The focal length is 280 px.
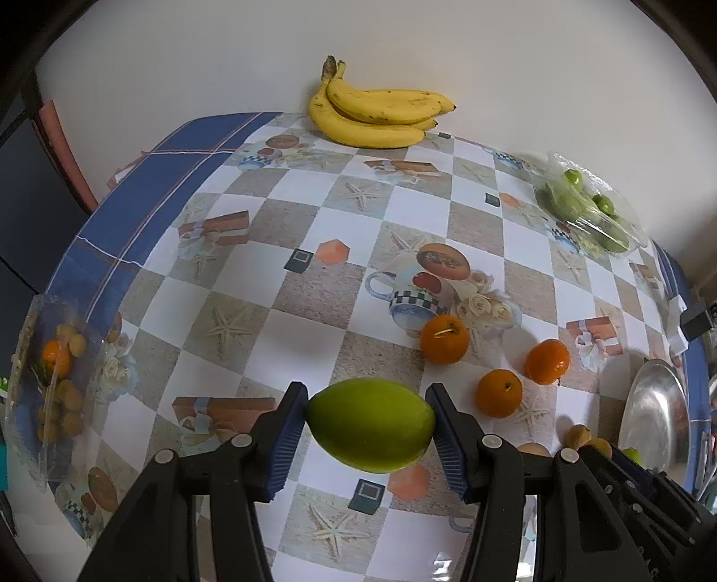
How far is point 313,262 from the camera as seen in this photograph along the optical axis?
241mm

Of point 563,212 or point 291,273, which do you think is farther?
point 563,212

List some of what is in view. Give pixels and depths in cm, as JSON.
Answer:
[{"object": "green mango", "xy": [371, 424], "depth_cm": 8.9}, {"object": "tablecloth", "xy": [305, 287], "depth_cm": 23.0}]

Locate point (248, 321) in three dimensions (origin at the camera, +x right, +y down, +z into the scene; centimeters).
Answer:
(-9.6, 0.5, 21.5)

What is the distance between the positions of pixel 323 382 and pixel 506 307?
0.573 feet

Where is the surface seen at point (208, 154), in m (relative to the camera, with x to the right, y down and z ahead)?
(-0.245, -0.255, 0.330)

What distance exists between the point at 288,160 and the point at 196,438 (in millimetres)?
333

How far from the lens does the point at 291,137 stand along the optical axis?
0.342 metres

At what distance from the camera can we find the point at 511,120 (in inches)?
12.31

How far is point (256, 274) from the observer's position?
23.4cm

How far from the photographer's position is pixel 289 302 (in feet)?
0.734

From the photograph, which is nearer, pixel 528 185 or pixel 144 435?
pixel 144 435

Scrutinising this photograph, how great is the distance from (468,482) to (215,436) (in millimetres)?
185

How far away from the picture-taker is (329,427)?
9.3cm

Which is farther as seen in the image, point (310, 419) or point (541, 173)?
point (541, 173)

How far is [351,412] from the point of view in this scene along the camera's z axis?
9.1 centimetres

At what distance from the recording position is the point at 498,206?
0.292 metres

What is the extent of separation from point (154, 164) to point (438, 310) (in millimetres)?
520
